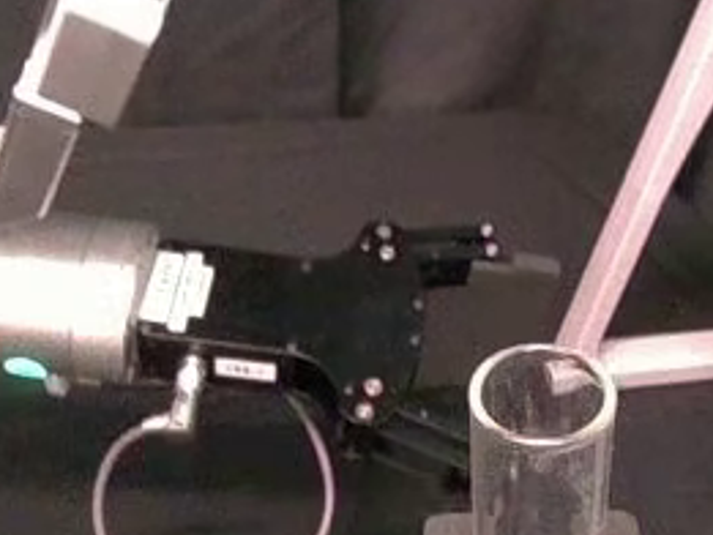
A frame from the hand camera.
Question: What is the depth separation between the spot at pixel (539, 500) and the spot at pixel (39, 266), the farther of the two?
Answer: 0.23 metres

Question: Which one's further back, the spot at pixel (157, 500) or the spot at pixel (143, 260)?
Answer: The spot at pixel (157, 500)

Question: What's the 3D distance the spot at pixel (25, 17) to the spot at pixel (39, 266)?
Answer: 0.43 metres

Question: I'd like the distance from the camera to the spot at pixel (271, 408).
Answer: 0.51 metres

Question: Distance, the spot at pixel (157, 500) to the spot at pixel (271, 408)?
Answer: 0.08 metres

